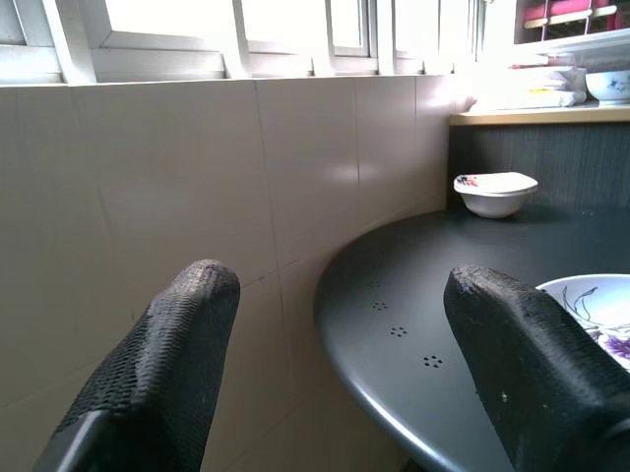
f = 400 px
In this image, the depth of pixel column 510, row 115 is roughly 73.7 centimeters.
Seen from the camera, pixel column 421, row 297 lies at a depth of 43.6 centimeters.
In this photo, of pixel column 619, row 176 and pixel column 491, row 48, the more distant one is pixel column 491, row 48.
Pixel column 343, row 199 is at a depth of 58.5 centimeters.
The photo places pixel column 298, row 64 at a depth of 58.1 centimeters.
